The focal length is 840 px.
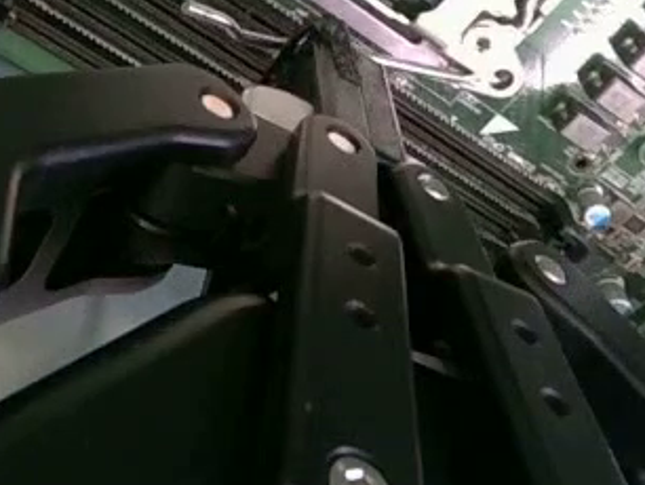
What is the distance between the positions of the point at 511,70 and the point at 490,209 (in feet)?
0.123

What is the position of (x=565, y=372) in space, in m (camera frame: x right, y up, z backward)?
(0.027, -0.014, -0.096)

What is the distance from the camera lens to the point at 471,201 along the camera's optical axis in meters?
0.208

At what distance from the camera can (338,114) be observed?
0.136m

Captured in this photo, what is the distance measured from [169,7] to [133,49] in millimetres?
14

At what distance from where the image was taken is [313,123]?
123mm

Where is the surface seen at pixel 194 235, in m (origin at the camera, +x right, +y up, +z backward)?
(-0.017, 0.001, -0.114)

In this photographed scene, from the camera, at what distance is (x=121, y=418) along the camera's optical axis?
0.072m

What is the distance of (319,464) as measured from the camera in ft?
0.224

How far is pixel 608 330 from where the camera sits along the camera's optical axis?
0.118 m

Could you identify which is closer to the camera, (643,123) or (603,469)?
(603,469)

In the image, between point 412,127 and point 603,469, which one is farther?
point 412,127

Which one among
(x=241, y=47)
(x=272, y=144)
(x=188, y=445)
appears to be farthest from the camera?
(x=241, y=47)

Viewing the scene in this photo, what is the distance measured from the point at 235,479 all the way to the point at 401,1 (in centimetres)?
12.6

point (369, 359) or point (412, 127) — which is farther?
point (412, 127)

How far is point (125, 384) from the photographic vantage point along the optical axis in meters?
0.075

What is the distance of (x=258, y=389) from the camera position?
0.267 ft

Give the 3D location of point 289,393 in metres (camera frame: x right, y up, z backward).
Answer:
(-0.003, -0.013, -0.074)

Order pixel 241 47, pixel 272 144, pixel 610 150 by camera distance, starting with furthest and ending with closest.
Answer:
1. pixel 610 150
2. pixel 241 47
3. pixel 272 144

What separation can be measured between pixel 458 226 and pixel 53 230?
0.057 metres

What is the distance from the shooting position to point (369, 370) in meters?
0.081

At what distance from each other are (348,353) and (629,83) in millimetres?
131

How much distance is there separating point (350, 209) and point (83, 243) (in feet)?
0.116
